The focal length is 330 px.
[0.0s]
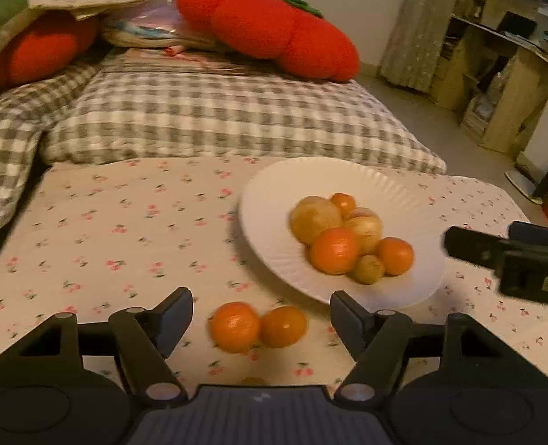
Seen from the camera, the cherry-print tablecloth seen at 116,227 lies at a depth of 30.5 cm.
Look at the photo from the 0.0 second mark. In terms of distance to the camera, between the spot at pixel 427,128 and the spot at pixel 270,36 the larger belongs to the spot at pixel 427,128.
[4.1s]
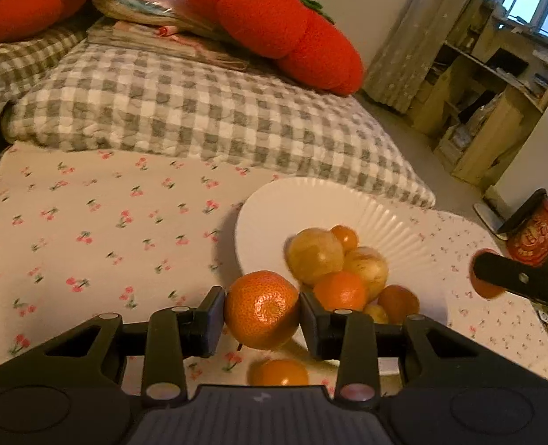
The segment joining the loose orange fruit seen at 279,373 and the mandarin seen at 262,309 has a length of 8.7 cm.
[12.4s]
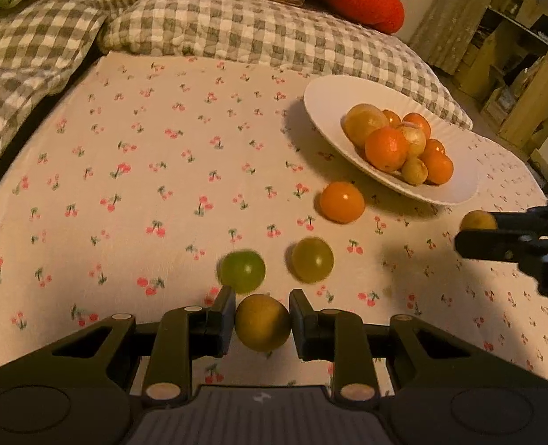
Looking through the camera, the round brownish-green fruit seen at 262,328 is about 13.5 cm away.
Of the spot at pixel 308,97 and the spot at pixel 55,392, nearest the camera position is the spot at pixel 55,392.
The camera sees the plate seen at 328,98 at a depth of 33.4 cm.
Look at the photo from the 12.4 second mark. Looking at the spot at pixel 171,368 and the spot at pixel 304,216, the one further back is the spot at pixel 304,216.
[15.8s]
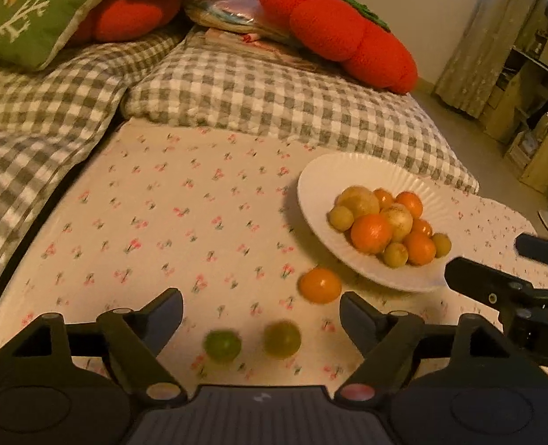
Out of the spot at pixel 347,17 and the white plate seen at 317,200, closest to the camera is the white plate seen at 317,200.
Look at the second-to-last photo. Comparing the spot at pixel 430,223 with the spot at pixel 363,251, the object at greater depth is the spot at pixel 430,223.
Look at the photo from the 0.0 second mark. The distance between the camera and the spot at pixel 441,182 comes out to 48.7 cm.
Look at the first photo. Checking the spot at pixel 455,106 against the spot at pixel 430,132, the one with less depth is the spot at pixel 430,132.
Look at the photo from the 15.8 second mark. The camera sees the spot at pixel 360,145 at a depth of 47.6 cm.
